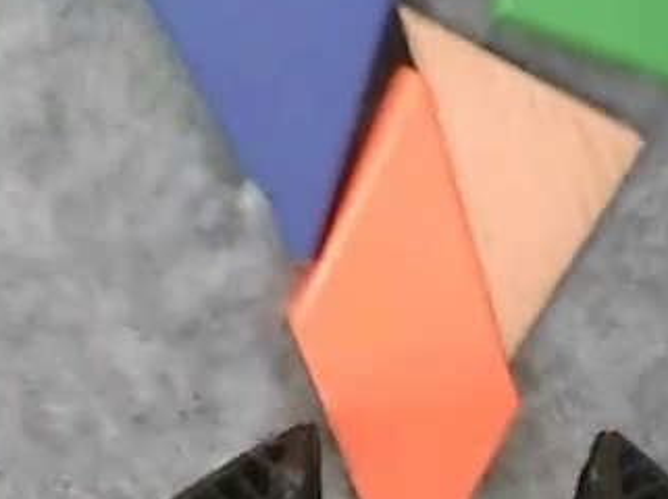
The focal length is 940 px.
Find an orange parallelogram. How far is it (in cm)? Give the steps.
Location: (402, 360)
Opposite edges: (307, 365), (492, 310)
Size in the image = √((492 − 307)² + (365 − 310)²) = 193 px
Physical size ≈ 2.7 cm
Distance = focal length × physical size / size in the image = 940 × 2.7 / 193 = 13.2 cm
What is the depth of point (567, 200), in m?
0.128
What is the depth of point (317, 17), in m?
0.114
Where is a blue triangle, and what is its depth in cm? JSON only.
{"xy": [261, 17], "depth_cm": 11.3}
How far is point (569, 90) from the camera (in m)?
0.129
